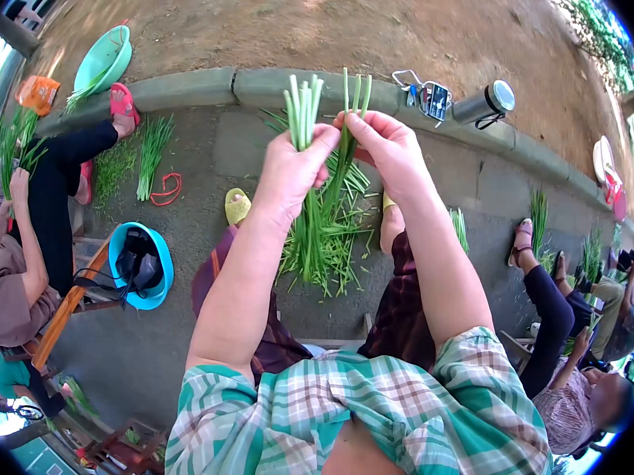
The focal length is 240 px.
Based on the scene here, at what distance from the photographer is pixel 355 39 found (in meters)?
0.652

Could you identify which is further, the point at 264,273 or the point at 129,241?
the point at 129,241

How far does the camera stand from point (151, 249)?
2.436 feet

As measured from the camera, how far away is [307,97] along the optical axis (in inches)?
9.44

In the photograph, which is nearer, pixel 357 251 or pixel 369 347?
pixel 369 347

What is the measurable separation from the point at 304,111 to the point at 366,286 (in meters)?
0.682

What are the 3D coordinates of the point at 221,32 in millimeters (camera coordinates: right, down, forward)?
(-352, -766, 614)

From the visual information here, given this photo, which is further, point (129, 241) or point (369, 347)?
point (129, 241)

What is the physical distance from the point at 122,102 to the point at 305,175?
0.873 meters

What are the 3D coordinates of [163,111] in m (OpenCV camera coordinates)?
(-0.604, -0.493, 0.724)

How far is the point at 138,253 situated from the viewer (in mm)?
734

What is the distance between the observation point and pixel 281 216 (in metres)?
0.250

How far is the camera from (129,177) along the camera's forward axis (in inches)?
30.22

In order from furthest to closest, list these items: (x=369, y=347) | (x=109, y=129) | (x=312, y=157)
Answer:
(x=109, y=129), (x=369, y=347), (x=312, y=157)

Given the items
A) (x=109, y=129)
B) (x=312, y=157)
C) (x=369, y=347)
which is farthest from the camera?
(x=109, y=129)

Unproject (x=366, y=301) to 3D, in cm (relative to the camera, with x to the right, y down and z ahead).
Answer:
(17.7, 23.0, 83.5)

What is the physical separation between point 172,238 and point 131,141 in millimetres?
483

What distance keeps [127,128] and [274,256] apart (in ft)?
2.902

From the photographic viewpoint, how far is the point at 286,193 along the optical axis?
23.9cm

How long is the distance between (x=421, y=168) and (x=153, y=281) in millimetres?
909

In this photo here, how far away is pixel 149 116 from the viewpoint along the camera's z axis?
728 millimetres

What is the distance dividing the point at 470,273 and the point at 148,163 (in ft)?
3.298

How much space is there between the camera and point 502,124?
0.657 m
